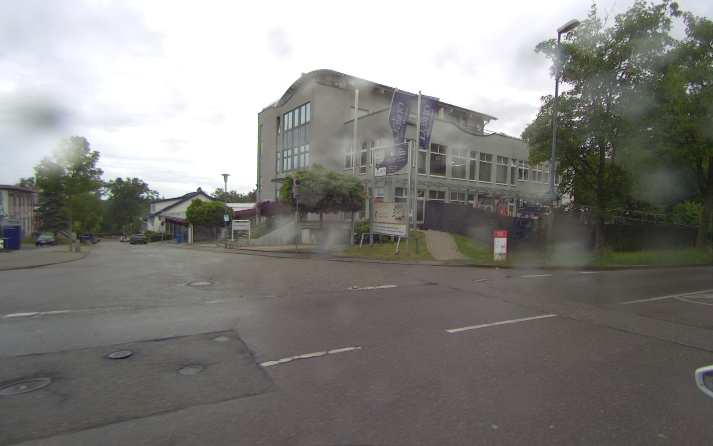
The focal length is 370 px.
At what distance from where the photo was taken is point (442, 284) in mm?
8596

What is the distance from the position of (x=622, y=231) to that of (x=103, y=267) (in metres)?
29.5

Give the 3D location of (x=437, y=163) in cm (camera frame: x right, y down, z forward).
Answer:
(638, -489, 2984)

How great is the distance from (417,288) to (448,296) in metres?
0.99

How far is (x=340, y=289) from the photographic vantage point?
25.9ft

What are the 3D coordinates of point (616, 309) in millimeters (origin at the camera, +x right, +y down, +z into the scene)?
(4640, 1453, 6603)

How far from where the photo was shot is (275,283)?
815 centimetres

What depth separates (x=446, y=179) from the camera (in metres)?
30.3

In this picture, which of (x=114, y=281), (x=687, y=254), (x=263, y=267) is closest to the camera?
(x=114, y=281)

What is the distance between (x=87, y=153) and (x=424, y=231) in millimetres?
24591

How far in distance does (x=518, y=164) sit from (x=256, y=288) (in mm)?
34638

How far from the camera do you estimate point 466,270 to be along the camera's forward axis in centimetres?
1123

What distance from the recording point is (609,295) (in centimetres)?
799

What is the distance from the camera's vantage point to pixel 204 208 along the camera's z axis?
39.4 metres

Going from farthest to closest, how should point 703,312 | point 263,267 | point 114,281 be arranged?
1. point 263,267
2. point 114,281
3. point 703,312

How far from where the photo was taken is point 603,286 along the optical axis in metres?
9.01

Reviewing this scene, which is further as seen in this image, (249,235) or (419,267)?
(249,235)

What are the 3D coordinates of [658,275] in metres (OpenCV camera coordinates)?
(9.01, 1.45, 10.99)

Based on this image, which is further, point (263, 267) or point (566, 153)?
point (566, 153)

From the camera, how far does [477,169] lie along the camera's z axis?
32.5 metres

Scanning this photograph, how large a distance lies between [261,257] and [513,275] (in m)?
9.15

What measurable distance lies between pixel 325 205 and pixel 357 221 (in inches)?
255

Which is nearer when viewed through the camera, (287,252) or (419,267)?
(419,267)
